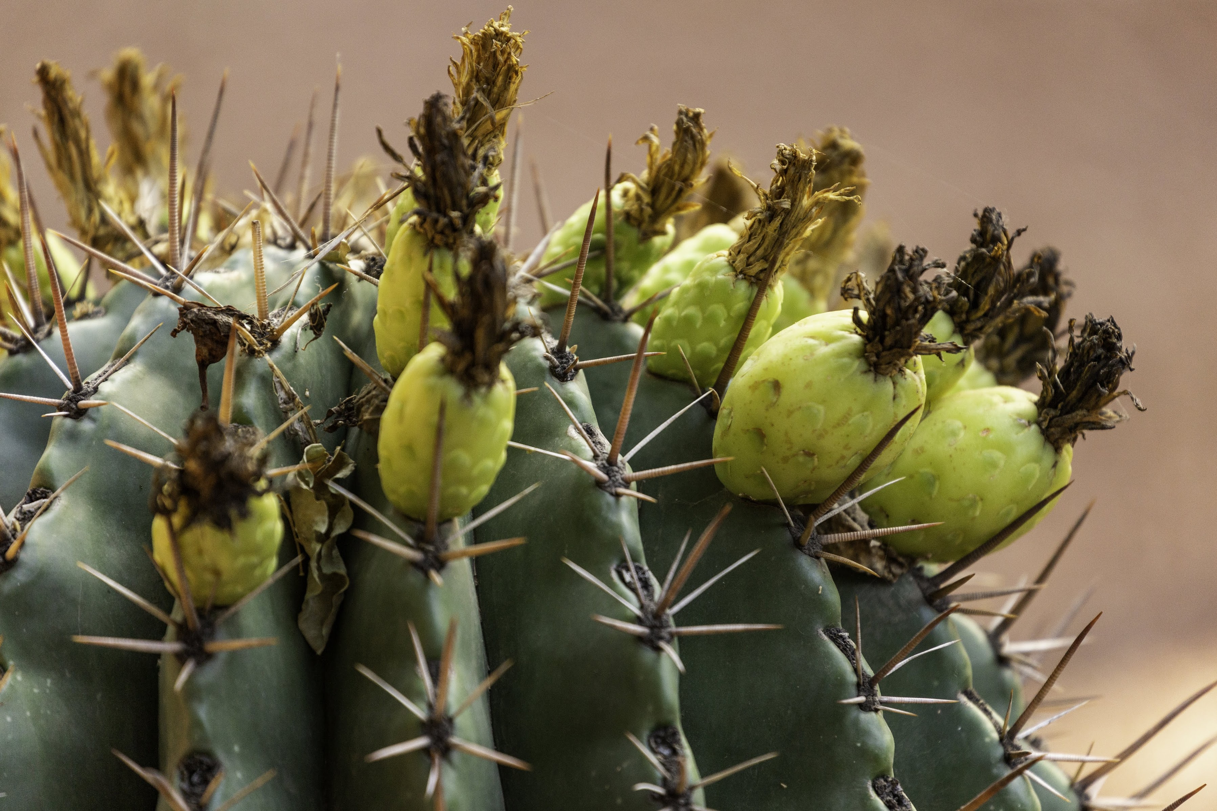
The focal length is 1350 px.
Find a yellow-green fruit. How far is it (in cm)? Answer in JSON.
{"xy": [812, 412], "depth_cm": 21.9}
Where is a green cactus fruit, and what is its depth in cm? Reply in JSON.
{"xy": [427, 235], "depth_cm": 20.7}
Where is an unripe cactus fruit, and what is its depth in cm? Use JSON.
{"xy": [1001, 449], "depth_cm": 24.3}
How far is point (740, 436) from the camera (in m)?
0.23
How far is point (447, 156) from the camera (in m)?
0.20
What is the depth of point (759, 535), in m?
0.23
